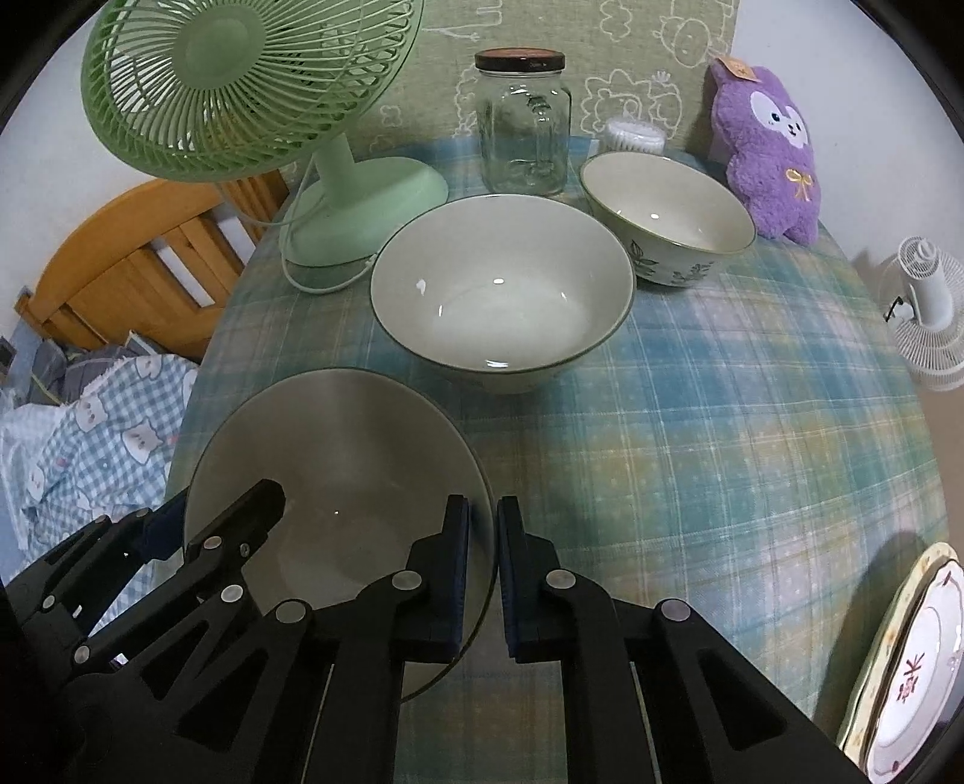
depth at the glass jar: 20.4 centimeters
